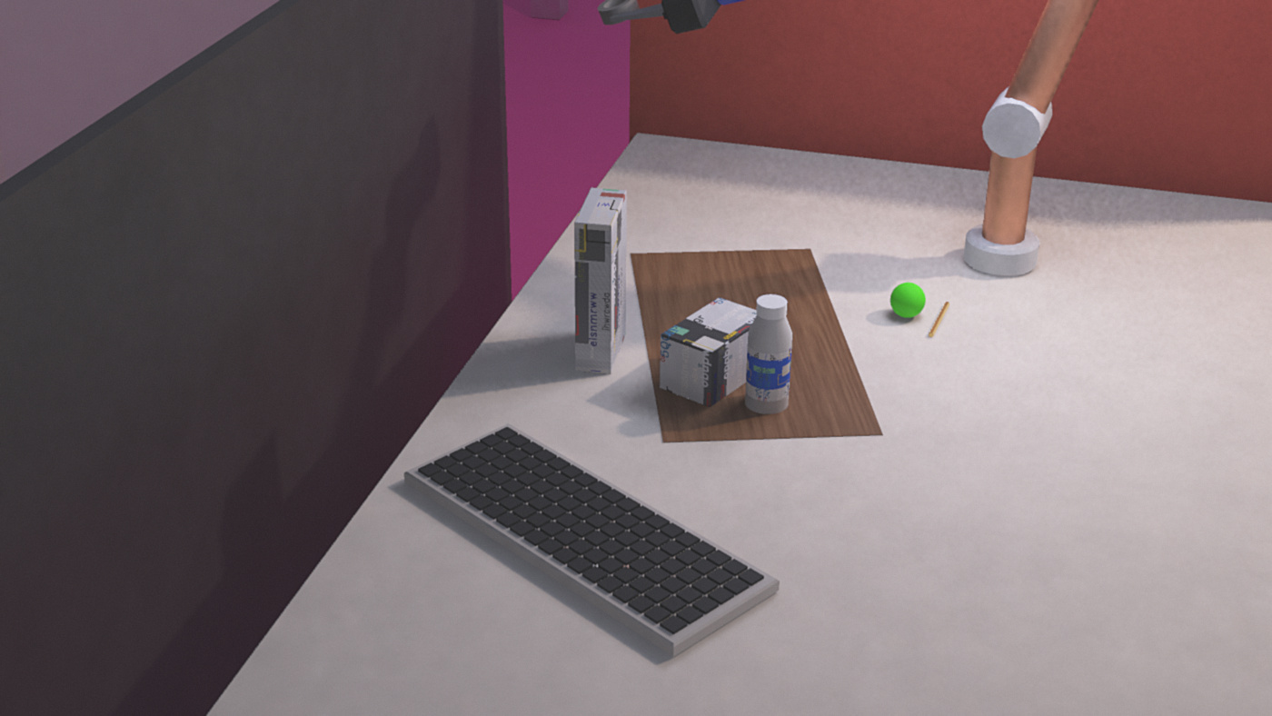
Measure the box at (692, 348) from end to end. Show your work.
Real size ≈ 9.0 cm
Endpoints: (661, 343), (746, 357)
Size in the image = √((746 - 661)² + (357 - 343)²) = 86 px
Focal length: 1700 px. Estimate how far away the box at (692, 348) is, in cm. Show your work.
Distance from the camera = focal length · real size / size in the image = 1700 · 9.0 / 86 = 177.9 cm
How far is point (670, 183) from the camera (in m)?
2.241
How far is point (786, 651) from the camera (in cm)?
139.5
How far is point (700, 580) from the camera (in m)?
1.452
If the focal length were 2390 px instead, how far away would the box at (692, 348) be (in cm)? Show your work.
Distance from the camera = focal length · real size / size in the image = 2390 · 9.0 / 86 = 250.1 cm
